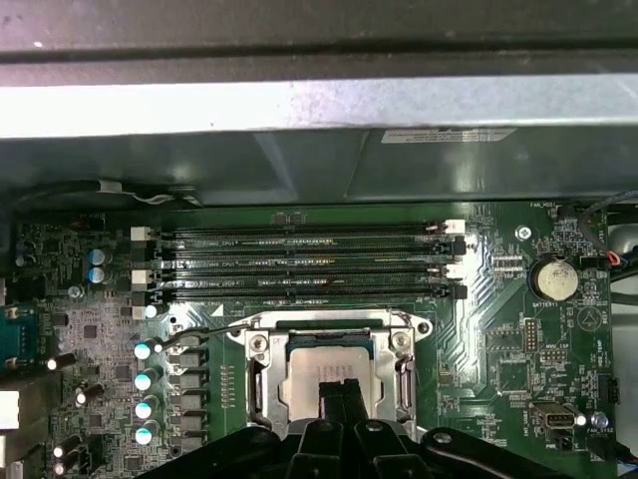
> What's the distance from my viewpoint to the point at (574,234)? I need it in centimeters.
19.9 centimeters.
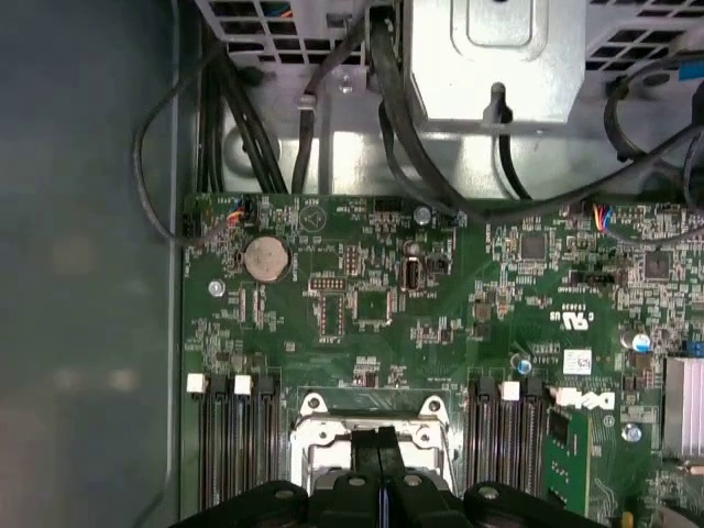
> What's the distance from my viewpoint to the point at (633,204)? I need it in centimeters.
20.1 centimeters.
